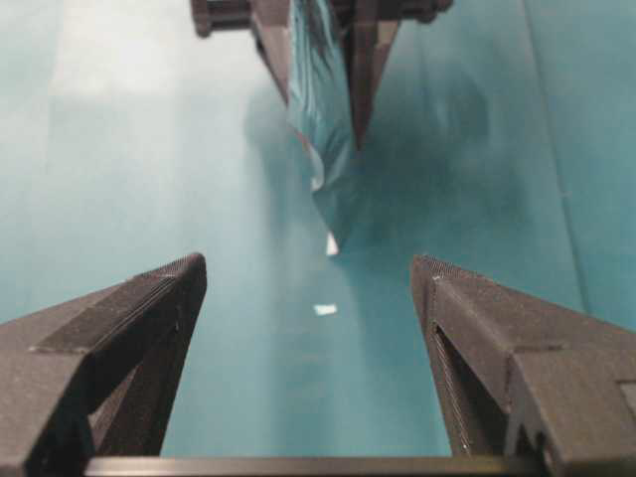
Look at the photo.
Along the camera's viewing axis, the bag at [323, 110] is 11 inches out.
In camera coordinates, pixel [587, 409] has a depth of 3 inches.
Depth-wise, of pixel [168, 79] and pixel [333, 215], the nearer is pixel [333, 215].
Seen from the camera, pixel [563, 348] lies at a depth of 4 inches.
The z-distance from the camera to pixel [29, 366] is 3 inches.
The estimated distance from the bag at [323, 110] to pixel [563, 387] is 8 inches.
The distance from the camera to pixel [29, 160] is 17 inches.
As far as I can tell, pixel [563, 387] is 3 inches from the camera.
